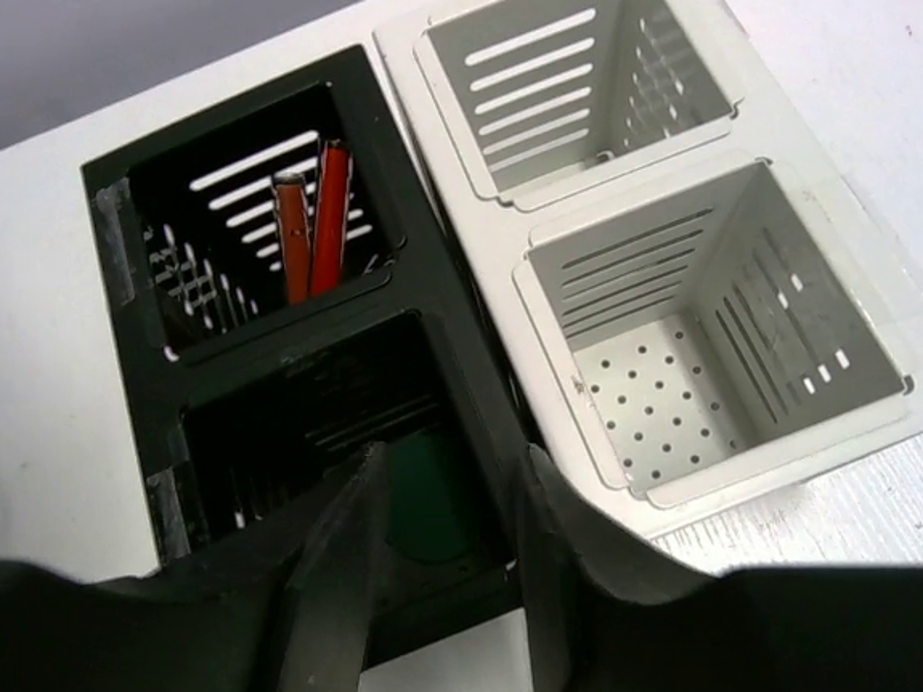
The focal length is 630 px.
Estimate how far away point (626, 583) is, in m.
0.071
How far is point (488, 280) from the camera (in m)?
0.179
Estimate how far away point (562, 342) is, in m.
0.170
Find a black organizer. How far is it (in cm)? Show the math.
Location: (254, 394)
Endpoints: (139, 450), (479, 308)
Span in pixels = sqrt((479 - 139)^2 + (450 - 308)^2) = 368 px
True span ≈ 10.6 cm
Distance from the camera = focal length * true span / span in pixels = 630 * 10.6 / 368 = 18.1 cm
